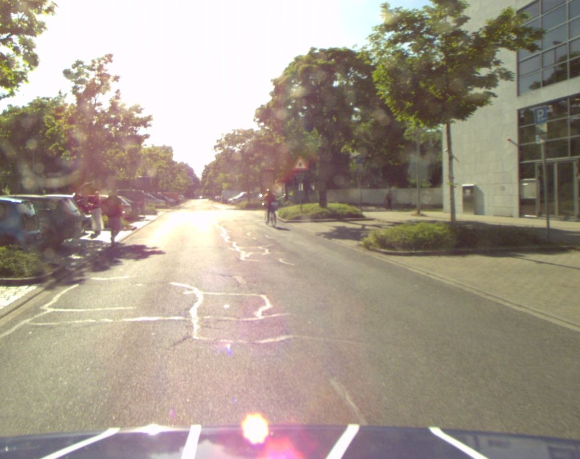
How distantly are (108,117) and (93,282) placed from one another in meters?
11.1

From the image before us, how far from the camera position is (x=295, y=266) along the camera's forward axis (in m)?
10.9

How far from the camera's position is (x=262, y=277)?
9315 millimetres

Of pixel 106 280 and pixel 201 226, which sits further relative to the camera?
pixel 201 226

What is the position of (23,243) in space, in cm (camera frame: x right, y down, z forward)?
(-591, 34, 938)

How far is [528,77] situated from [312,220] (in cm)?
1197

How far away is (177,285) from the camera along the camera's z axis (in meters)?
8.39

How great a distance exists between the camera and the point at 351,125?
24840 mm

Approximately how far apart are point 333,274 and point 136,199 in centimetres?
2259

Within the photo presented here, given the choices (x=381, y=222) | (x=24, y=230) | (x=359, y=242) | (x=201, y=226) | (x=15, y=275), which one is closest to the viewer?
(x=15, y=275)

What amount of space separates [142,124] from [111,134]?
6.95 ft

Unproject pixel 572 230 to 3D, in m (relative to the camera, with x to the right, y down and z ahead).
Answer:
(9.70, -0.07, 19.16)

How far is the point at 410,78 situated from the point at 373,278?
254 inches

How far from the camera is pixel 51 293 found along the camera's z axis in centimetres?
753

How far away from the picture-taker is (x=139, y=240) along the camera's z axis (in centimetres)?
1615

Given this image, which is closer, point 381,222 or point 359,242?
point 359,242

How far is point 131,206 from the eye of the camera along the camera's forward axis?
24455mm

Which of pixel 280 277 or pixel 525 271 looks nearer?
pixel 280 277

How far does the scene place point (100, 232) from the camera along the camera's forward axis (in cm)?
1725

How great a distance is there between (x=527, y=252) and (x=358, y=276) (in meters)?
5.29

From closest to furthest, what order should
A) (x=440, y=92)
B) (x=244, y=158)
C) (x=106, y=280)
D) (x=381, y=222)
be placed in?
(x=106, y=280) < (x=440, y=92) < (x=381, y=222) < (x=244, y=158)

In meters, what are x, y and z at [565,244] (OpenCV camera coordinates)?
(7.21, 0.32, 14.59)

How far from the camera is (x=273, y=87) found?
988 inches
